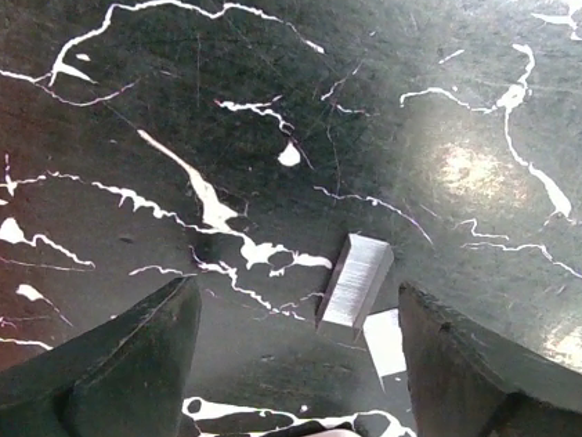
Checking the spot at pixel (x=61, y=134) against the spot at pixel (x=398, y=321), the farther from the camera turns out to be the spot at pixel (x=398, y=321).
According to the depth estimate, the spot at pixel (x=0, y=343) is 0.17 m from the camera.
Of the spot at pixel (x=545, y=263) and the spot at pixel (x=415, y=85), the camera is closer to the spot at pixel (x=415, y=85).
